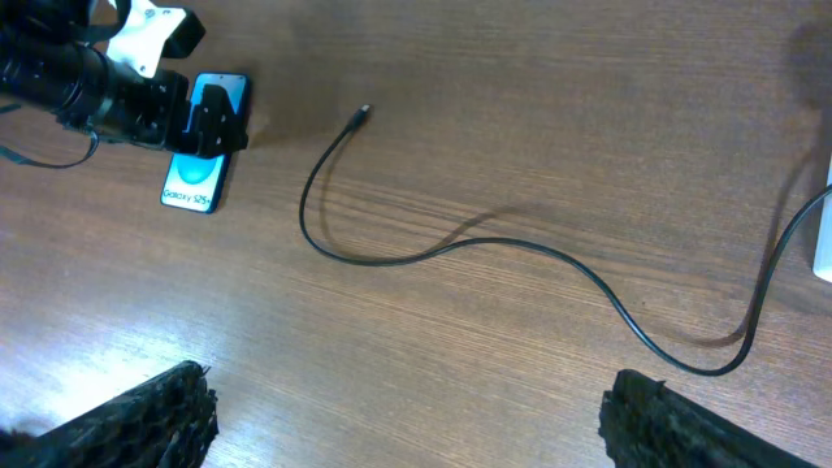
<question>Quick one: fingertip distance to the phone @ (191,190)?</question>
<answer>About 43.8 cm from the phone @ (191,190).</answer>
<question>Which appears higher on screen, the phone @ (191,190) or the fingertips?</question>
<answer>The phone @ (191,190) is higher in the picture.</answer>
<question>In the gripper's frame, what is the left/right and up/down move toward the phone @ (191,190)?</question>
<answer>It's 24.1 cm left and 7.6 cm down.</answer>
